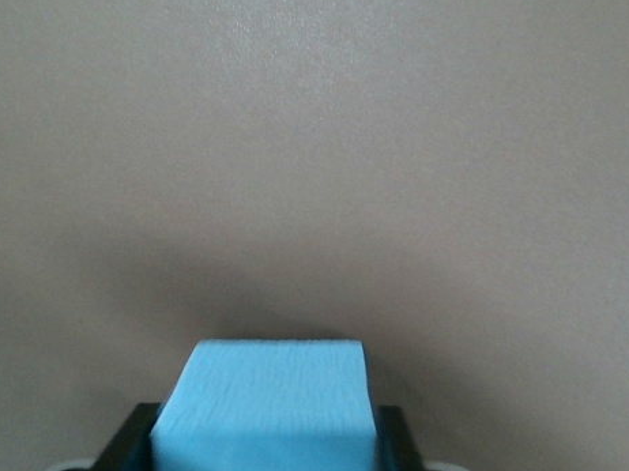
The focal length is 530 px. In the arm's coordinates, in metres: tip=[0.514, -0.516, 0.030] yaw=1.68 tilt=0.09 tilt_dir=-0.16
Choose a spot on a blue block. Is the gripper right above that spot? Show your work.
Blue block: pixel (267, 394)
Going straight down, the gripper lands at: (269, 428)
Offset right in the image ≈ 0.002 m
Offset up in the image ≈ 0.018 m
Image right, in the arm's axes = (cos(yaw), sin(yaw)) = (cos(1.68), sin(1.68)) = (-0.109, 0.994)
Image up, in the arm's axes = (-sin(yaw), cos(yaw)) = (-0.994, -0.109)
Move = offset right × image right + offset up × image up = 0.002 × (-0.109, 0.994) + 0.018 × (-0.994, -0.109) = (-0.018, 0.000) m
Goal = tip + move = (0.514, -0.516) + (-0.018, 0.000) = (0.496, -0.516) m
Length of the move = √((-0.018)² + 0.000²) = 0.018 m
Lined up (within 0.02 m)? 0.018 < 0.02, so yes
